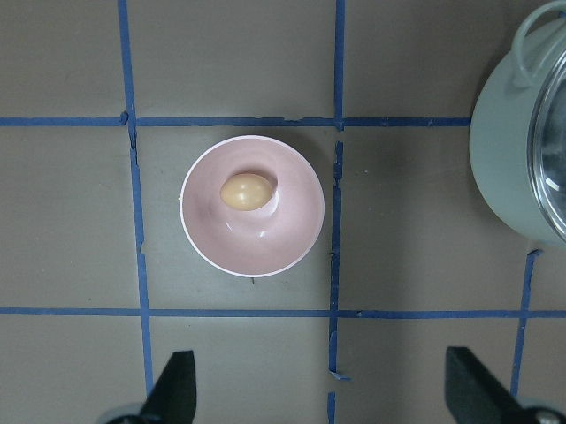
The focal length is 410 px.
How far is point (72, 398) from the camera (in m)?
0.549
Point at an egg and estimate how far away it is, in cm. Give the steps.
Position in the image: (244, 192)
Edge pixels: (220, 192), (272, 192)
Size in pixels = 272 − 220 = 52 px
True size ≈ 5.8 cm
Distance from the camera = focal length × true size / size in pixels = 410 × 5.8 / 52 = 45.7 cm
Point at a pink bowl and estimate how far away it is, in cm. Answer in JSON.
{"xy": [260, 242], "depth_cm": 48.1}
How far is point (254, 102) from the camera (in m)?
0.468
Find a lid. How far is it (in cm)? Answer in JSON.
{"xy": [546, 150], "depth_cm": 35.6}
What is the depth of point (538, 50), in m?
0.365
